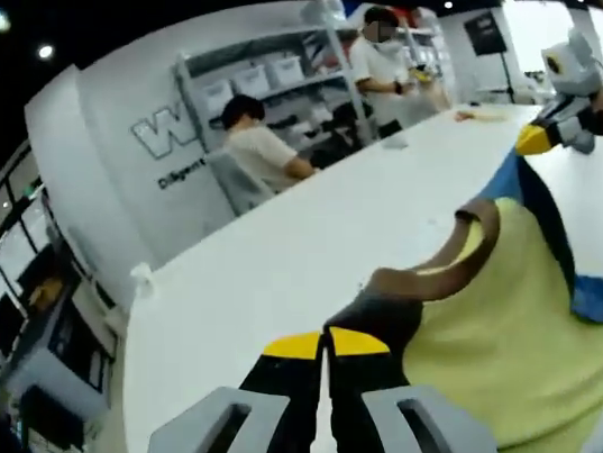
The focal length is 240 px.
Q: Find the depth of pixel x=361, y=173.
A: 0.799 m
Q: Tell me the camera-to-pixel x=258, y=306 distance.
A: 0.412 m
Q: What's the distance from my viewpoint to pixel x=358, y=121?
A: 2.272 m
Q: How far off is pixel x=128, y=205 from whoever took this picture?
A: 1.863 m
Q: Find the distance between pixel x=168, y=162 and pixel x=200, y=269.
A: 1.965 m
